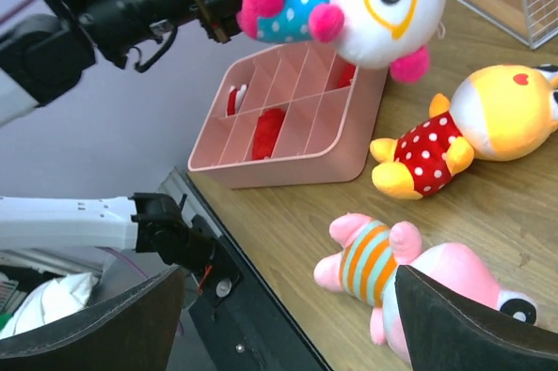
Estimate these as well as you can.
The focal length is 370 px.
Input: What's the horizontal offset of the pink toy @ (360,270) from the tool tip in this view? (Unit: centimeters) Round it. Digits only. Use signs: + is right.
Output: 6
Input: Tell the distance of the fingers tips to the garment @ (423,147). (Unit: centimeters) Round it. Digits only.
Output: 29
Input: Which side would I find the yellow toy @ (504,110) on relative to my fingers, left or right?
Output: right
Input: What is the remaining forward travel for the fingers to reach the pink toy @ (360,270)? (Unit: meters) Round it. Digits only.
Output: 0.12
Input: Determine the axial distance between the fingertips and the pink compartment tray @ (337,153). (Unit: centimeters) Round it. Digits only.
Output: 28
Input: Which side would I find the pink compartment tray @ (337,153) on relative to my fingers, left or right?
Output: right
